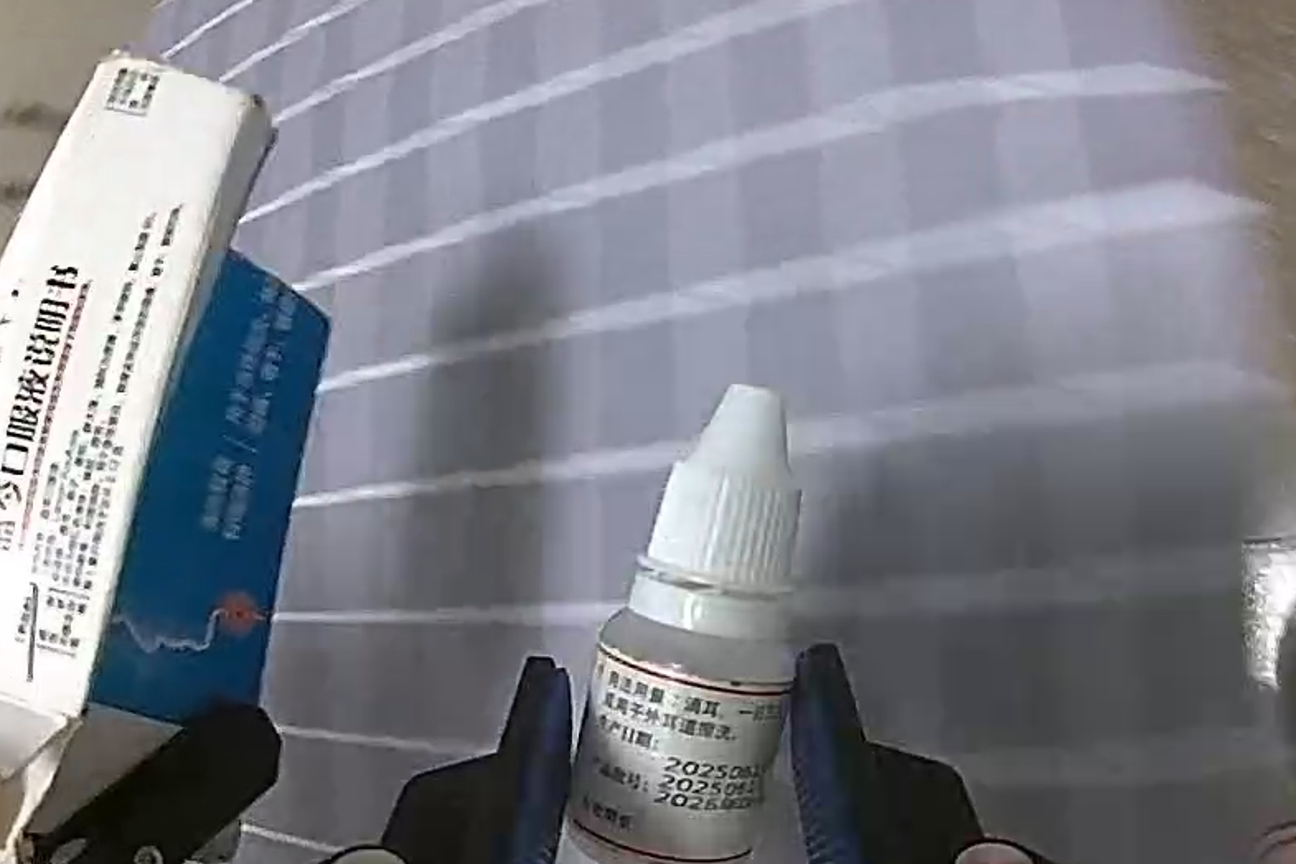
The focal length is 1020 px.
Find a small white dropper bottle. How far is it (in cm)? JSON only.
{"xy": [696, 663], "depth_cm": 11.4}
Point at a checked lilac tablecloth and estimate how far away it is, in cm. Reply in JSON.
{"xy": [676, 70], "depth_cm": 23.2}
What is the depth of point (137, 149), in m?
0.129
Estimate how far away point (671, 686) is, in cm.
11.4
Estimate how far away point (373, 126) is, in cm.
28.7
